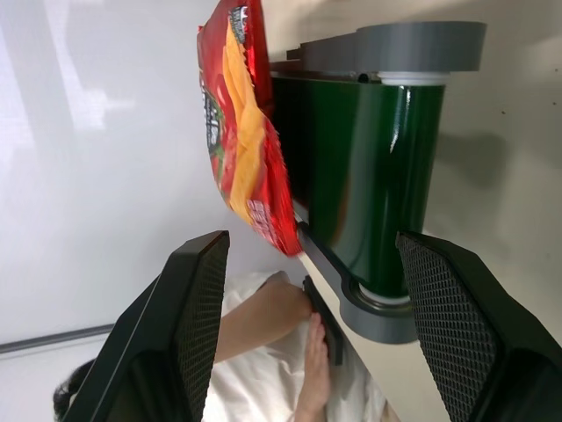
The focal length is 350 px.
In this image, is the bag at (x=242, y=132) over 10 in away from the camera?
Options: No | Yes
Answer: No
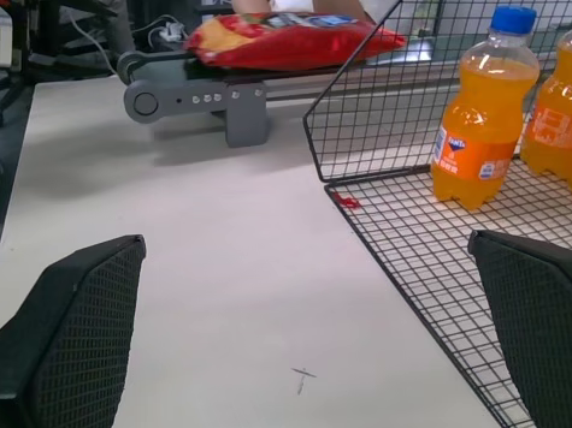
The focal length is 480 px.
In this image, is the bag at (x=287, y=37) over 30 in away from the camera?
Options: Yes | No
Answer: No
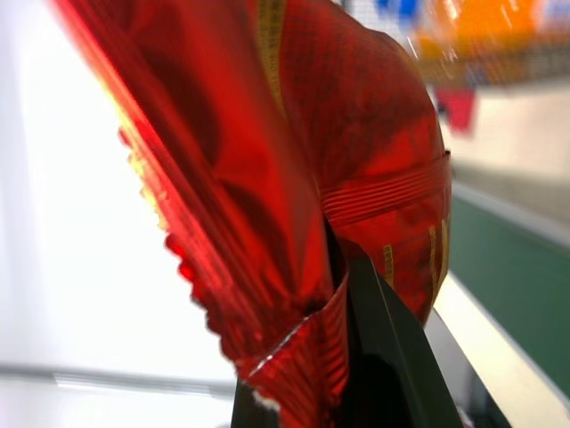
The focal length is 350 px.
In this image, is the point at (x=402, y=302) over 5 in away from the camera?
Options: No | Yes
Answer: No
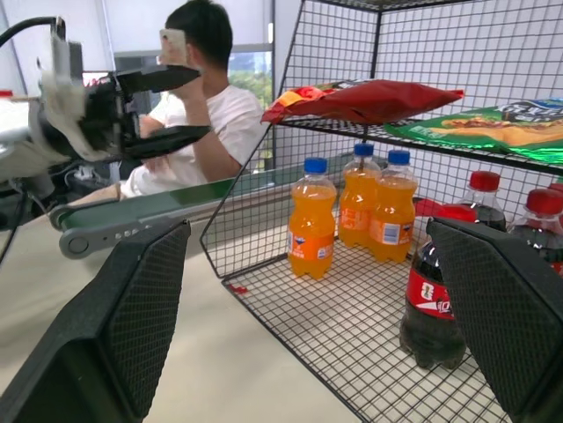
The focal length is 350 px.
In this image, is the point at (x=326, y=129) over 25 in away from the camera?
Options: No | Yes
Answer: No
